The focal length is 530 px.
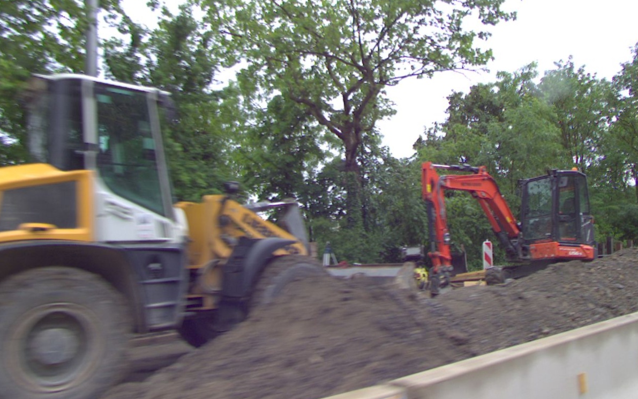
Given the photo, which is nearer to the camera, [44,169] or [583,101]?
[44,169]

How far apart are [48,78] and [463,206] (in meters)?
18.2

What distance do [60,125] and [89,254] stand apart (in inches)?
53.8

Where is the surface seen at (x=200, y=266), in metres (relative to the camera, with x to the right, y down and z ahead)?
(-1.40, 0.76, 6.29)

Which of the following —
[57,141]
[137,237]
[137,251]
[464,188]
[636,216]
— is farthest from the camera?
[636,216]

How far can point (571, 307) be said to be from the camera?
525cm

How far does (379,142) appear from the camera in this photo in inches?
853

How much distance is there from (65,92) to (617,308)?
605 cm

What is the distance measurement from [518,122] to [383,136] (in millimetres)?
5730

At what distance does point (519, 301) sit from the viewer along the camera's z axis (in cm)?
509

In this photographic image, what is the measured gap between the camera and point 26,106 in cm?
584

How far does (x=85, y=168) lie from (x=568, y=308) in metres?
4.92

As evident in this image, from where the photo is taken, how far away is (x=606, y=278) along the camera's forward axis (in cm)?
707

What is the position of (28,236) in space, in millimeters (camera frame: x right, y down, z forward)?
(-2598, 318, 4772)

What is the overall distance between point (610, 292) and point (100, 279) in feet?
18.2

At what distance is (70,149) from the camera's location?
5.27 meters

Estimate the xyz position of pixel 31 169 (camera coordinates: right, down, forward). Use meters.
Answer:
(-2.68, -0.27, 5.02)

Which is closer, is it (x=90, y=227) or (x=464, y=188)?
(x=90, y=227)

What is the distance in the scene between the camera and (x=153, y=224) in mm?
5436

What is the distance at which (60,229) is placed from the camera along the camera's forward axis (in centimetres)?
508

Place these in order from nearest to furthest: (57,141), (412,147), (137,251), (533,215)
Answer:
(137,251) → (57,141) → (533,215) → (412,147)

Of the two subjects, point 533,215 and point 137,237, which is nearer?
point 137,237

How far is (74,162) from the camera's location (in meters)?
5.28
